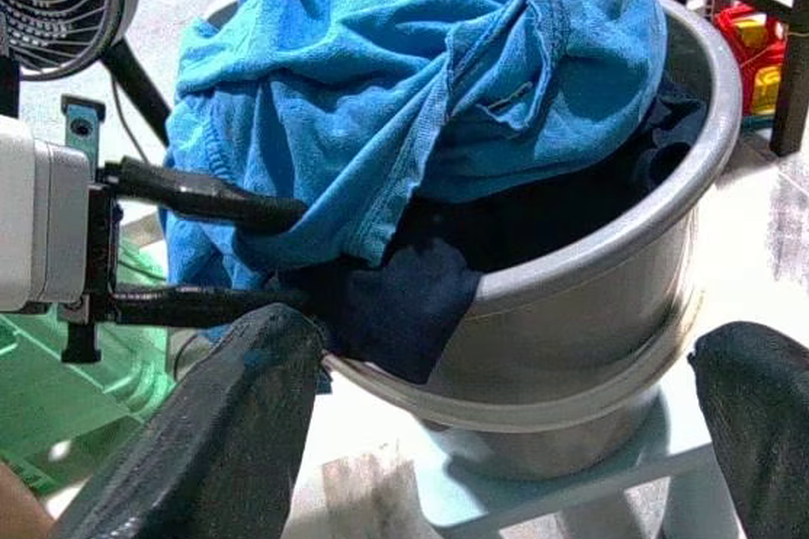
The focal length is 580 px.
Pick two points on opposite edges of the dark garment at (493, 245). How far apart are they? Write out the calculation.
Real size ≈ 21.8 cm
Endpoints: (332, 341), (702, 123)
Apparent size = √((702 - 332)² + (341 - 123)²) = 429 px
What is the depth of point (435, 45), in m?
0.254
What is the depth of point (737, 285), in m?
0.910
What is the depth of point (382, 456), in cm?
89.4
